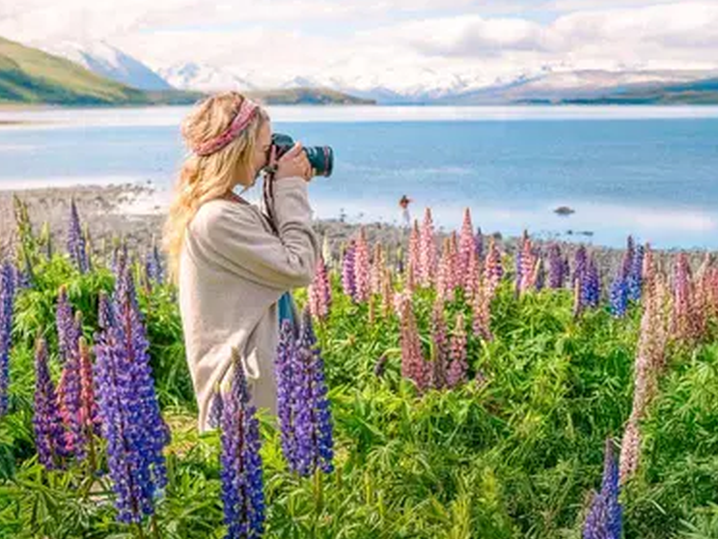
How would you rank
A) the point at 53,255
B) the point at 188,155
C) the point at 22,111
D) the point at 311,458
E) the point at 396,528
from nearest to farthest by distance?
the point at 311,458, the point at 396,528, the point at 188,155, the point at 53,255, the point at 22,111

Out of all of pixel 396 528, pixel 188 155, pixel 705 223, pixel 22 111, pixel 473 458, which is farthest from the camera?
pixel 22 111

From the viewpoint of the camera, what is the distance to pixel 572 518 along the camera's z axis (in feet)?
16.9

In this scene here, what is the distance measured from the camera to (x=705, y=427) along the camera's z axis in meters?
5.57

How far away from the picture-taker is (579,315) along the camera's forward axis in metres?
6.74

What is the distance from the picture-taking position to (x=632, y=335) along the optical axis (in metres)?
6.69

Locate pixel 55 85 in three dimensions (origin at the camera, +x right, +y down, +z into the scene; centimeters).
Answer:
(-2067, -1248, 7704)

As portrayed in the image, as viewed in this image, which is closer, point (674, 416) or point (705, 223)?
point (674, 416)

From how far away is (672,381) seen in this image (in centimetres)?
589

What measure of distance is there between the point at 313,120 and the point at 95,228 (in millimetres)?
54346

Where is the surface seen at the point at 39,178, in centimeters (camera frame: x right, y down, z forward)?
(-780, -222, 2761)

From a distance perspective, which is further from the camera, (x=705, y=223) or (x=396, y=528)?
(x=705, y=223)

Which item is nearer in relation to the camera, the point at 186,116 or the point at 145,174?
the point at 186,116

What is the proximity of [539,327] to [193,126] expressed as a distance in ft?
9.83

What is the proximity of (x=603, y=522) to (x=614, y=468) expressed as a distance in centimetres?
17

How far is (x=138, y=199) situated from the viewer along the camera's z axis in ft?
76.8

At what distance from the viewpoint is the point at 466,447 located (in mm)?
5455

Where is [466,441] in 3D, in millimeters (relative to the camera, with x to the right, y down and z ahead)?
(518, 833, 5570)

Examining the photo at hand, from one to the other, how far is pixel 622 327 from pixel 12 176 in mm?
23997

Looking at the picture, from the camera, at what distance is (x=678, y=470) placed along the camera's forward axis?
5.32 m

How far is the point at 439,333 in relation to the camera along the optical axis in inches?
221

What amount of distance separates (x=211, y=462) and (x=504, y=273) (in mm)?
4299

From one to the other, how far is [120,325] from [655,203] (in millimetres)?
26839
